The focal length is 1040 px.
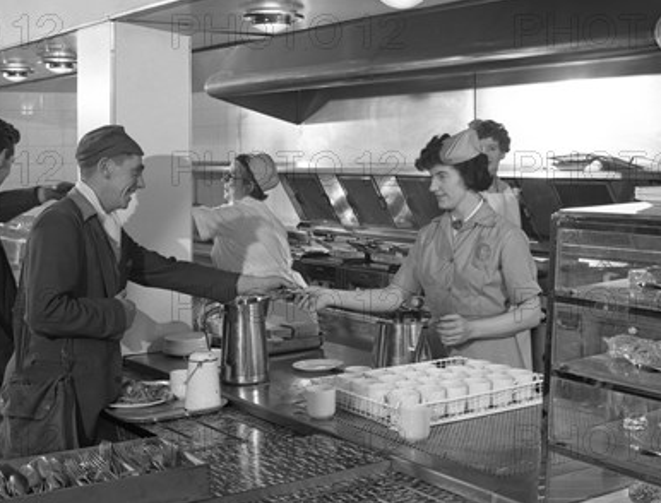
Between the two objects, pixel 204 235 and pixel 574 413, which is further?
pixel 204 235

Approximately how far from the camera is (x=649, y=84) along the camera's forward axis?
5612mm

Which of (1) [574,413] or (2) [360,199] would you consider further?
(2) [360,199]

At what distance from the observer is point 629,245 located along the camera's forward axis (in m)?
2.12

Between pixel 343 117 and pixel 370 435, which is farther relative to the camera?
pixel 343 117

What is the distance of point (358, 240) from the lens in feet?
25.2

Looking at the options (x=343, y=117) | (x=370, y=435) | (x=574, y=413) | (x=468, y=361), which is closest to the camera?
(x=574, y=413)

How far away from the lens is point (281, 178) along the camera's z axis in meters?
8.52

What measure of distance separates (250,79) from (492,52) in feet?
8.24

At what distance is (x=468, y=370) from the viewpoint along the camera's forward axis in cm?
326

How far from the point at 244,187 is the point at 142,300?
4.95ft

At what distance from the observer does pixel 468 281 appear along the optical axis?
3999 millimetres

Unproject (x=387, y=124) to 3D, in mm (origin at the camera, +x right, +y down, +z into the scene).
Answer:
(404, -897, 7345)

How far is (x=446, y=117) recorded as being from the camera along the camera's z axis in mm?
6834

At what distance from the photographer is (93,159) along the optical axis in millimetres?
3491

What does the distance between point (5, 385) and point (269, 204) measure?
575 centimetres

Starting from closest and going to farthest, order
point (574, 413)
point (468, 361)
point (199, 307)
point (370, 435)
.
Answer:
point (574, 413) < point (370, 435) < point (468, 361) < point (199, 307)

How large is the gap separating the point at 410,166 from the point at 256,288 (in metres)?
3.39

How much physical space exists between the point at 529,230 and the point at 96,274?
348 centimetres

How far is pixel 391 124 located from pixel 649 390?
5.43 metres

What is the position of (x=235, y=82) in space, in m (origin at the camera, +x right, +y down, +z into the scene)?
(-0.72, -1.28, 7.94)

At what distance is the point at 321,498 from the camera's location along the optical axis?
245 centimetres

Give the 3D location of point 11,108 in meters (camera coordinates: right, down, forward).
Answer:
(-2.82, -1.26, 9.24)
